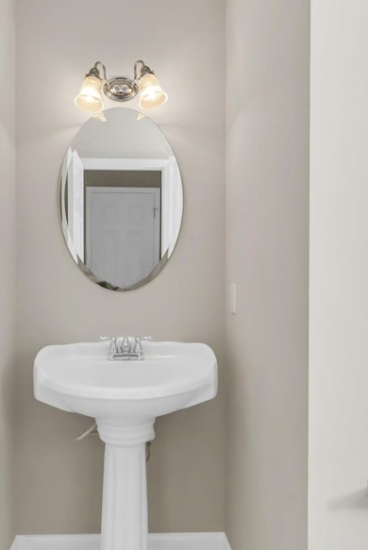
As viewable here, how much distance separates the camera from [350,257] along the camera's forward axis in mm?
1344

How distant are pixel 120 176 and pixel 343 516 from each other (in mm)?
1653

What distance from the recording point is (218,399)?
255 cm

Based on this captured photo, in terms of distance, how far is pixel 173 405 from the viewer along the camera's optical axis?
1974 mm

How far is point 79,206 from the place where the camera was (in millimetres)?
2516

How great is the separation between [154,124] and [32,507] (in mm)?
1685

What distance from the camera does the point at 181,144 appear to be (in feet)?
8.40

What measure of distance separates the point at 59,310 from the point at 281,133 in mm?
1309

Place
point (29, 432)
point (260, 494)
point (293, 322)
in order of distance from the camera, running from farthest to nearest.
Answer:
point (29, 432), point (260, 494), point (293, 322)

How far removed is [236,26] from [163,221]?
799mm

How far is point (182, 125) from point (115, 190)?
15.4 inches

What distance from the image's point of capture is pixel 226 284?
8.26ft

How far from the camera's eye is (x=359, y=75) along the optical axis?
1.35 metres

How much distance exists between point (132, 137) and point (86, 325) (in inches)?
31.6

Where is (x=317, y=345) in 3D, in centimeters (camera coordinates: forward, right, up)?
(133, 30, -16)

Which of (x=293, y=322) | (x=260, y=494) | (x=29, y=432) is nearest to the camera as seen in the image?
(x=293, y=322)

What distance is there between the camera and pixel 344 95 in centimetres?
134

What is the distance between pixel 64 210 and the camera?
2524 mm

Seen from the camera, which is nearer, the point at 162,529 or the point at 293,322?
the point at 293,322

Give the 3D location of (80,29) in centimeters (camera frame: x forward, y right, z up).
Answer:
(256, -42, 101)

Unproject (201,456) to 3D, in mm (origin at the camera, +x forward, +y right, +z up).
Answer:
(2553, 76, -784)

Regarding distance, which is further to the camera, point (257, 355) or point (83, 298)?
point (83, 298)

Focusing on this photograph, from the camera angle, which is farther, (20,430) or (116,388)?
(20,430)
